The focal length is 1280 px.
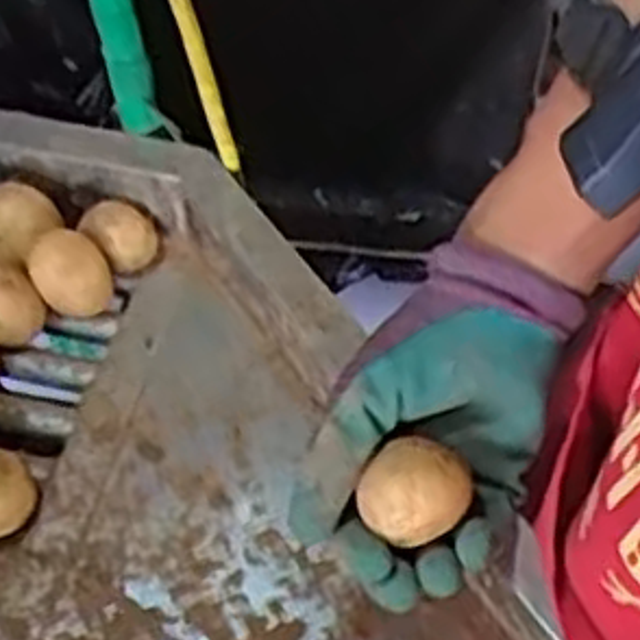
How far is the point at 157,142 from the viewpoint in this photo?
666mm

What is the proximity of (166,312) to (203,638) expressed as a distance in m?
0.184

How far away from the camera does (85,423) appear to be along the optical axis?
0.632 meters

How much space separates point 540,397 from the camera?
0.500 metres

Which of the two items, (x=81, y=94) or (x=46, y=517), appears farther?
(x=81, y=94)

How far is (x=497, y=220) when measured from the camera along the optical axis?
0.491 meters

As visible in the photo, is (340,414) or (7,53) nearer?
(340,414)

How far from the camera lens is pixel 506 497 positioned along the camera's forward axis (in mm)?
512

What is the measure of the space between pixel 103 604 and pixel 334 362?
0.496 ft

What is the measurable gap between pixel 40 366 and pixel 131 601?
0.146 m

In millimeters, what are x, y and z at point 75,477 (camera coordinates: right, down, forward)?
(-117, 76, 611)

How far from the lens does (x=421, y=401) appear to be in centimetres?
48.4

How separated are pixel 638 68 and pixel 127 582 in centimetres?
31.8

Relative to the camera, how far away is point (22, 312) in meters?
0.646

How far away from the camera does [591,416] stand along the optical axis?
19.53 inches

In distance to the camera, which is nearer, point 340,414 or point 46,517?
point 340,414

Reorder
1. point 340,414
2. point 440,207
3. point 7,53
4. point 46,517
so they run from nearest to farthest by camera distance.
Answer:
point 340,414 < point 46,517 < point 440,207 < point 7,53

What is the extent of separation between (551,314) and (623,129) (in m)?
0.097

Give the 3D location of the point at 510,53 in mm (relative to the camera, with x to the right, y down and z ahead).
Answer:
(119, -165, 813)

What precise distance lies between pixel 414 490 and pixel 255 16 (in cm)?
50.8

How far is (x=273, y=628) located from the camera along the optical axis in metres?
0.560

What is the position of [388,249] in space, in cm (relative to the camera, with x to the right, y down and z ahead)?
(4.0, -4.1, 75.4)

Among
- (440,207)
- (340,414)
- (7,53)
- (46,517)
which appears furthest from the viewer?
(7,53)
